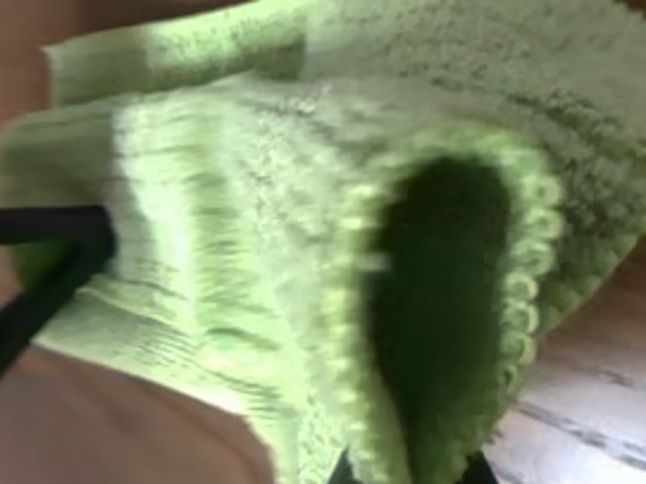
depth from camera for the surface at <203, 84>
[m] 0.248
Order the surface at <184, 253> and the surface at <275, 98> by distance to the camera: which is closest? surface at <275, 98>
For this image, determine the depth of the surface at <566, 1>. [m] 0.165
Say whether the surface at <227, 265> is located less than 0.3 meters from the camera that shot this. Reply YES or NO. YES
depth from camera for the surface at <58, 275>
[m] 0.278
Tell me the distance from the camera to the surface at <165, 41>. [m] 0.262
